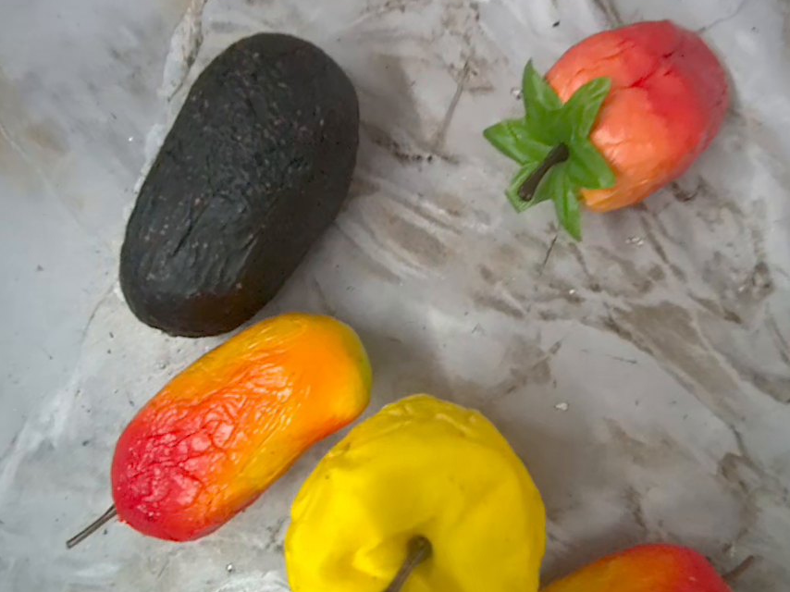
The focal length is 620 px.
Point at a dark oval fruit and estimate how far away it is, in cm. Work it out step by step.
Pixel: (252, 171)
Opposite edges: (169, 332), (317, 48)
Size in pixels = sqrt((317 - 169)^2 + (332 - 48)^2) = 320 px
True size ≈ 8.8 cm
Depth = focal length * true size / size in pixels = 620 * 8.8 / 320 = 17.1 cm
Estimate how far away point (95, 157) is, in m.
0.21
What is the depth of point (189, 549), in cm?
20.3
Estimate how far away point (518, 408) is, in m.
0.21
